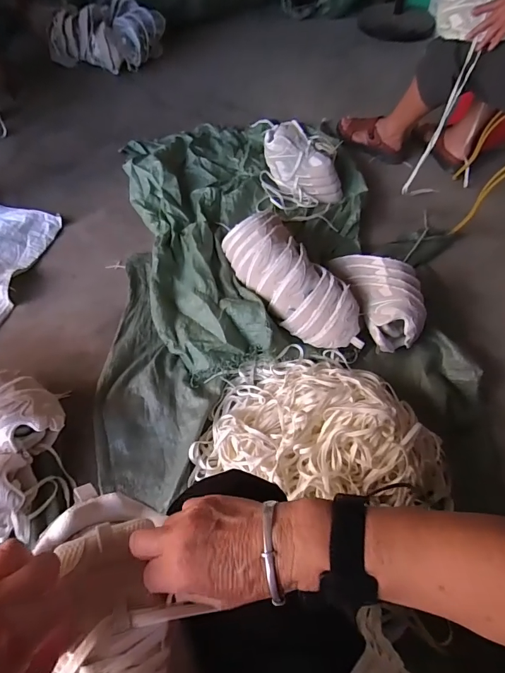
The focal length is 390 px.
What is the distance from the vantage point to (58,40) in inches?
66.28

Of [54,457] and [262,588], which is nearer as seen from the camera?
[262,588]

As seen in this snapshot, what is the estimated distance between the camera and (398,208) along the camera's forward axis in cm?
129.0

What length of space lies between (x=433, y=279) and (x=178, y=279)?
73.4cm

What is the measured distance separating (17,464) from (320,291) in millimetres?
681

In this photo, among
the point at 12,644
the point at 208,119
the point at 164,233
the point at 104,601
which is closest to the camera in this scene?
the point at 12,644

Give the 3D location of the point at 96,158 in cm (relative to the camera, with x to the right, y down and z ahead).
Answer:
(-52.6, -60.1, 133.3)

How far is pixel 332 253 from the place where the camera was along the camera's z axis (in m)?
1.114

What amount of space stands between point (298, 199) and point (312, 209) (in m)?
0.058

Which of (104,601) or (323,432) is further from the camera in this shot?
(323,432)

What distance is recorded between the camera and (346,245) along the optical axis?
111.1 cm

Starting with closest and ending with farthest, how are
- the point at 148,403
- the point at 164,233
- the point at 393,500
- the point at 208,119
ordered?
1. the point at 393,500
2. the point at 148,403
3. the point at 164,233
4. the point at 208,119

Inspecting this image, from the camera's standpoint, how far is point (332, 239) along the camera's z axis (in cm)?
113.1

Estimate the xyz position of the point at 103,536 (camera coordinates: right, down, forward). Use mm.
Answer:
(-120, 161, 319)

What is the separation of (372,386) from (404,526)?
540 mm

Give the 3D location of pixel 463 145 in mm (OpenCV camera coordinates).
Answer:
(714, -646, 1333)

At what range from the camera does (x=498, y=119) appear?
46.42 inches

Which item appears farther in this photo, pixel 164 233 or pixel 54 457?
pixel 164 233

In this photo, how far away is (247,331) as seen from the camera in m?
0.913

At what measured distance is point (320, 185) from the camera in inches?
49.24

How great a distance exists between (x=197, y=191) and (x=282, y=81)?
868mm

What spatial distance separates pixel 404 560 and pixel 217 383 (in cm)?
65.6

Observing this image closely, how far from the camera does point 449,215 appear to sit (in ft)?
4.759
